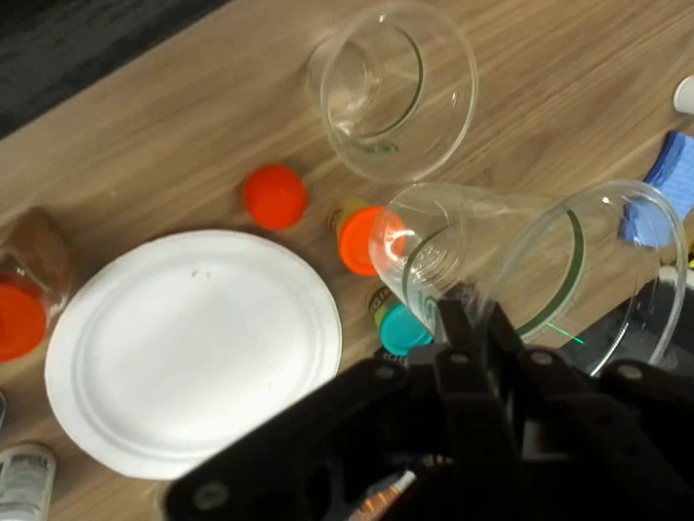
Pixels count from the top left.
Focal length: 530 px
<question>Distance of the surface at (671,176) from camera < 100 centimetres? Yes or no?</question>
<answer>yes</answer>
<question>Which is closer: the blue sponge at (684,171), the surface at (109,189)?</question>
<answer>the surface at (109,189)</answer>
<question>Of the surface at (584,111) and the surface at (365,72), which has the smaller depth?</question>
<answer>the surface at (365,72)</answer>
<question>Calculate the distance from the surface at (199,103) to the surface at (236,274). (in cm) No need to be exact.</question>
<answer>13 centimetres</answer>
